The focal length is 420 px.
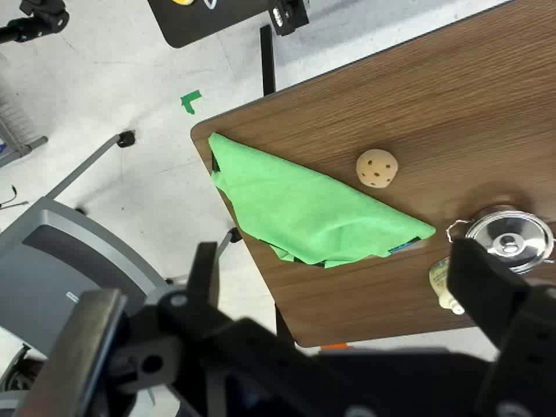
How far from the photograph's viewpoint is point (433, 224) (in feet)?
2.039

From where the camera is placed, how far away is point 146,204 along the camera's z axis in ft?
5.814

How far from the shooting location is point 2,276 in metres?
0.786

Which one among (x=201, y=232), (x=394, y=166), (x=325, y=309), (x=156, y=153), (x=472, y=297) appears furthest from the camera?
(x=201, y=232)

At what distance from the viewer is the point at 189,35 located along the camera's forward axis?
0.829 metres

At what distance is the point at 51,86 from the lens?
1.571 meters

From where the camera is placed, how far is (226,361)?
8.9 centimetres

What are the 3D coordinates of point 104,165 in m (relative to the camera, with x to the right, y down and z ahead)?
(-0.706, -0.173, 1.709)

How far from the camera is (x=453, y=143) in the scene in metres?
0.549

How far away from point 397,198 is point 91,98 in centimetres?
134.6

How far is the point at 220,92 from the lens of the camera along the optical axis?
145.1 cm

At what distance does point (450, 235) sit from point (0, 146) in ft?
5.482

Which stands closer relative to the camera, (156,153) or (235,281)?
(156,153)

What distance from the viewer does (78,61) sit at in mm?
1497

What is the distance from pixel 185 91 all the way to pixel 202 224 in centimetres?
55.9

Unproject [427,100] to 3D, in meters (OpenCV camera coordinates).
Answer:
(0.184, -0.134, 0.533)

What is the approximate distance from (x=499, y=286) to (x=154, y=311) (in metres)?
0.100

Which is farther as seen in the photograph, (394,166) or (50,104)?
(50,104)

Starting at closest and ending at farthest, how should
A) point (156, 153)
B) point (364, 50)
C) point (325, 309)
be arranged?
1. point (325, 309)
2. point (364, 50)
3. point (156, 153)

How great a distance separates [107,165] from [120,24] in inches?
22.01

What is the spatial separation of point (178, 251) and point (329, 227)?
4.410 ft

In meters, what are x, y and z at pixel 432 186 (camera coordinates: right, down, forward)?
(0.209, -0.030, 0.583)

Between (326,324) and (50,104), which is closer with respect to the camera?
(326,324)
